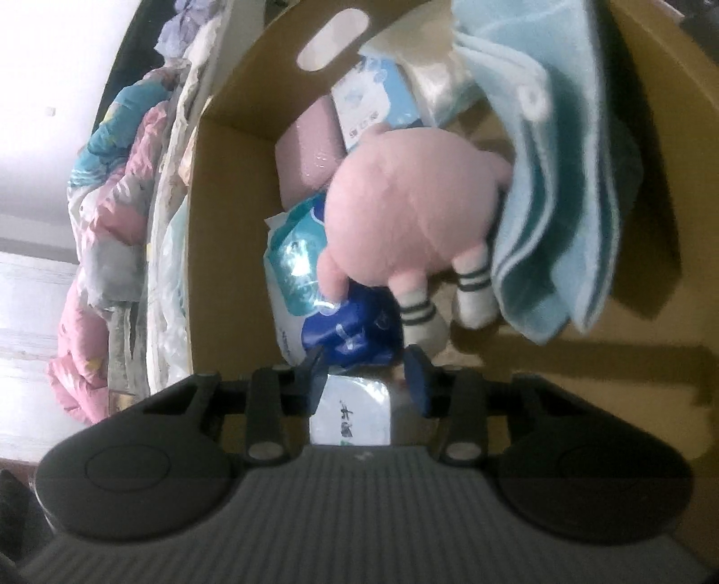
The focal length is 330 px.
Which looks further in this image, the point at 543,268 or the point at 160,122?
the point at 160,122

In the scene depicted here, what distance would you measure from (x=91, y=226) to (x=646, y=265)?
1109 millimetres

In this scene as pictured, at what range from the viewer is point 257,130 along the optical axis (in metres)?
0.323

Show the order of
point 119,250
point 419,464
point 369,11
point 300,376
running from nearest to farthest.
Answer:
point 419,464 < point 300,376 < point 369,11 < point 119,250

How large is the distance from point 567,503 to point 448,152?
158 millimetres

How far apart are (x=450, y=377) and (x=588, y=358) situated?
0.106 meters

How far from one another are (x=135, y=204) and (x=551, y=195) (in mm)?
1058

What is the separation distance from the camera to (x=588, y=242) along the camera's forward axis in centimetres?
10.2

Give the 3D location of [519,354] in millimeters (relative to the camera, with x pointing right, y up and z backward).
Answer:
(87, -45, -173)

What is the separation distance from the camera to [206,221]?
25.5cm

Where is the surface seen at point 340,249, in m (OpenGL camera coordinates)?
(-0.015, 0.015, -0.193)

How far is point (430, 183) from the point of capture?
0.160m

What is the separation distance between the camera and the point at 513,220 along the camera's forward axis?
0.428 ft

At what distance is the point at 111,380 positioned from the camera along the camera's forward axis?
2.351 ft

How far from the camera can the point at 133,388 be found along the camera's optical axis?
691 millimetres

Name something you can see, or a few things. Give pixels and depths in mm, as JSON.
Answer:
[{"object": "white tissue pack", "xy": [351, 416], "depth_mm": 126}, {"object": "cardboard box", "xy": [216, 189], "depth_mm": 273}]

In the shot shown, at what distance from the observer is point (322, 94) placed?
11.86 inches

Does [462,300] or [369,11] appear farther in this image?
[369,11]
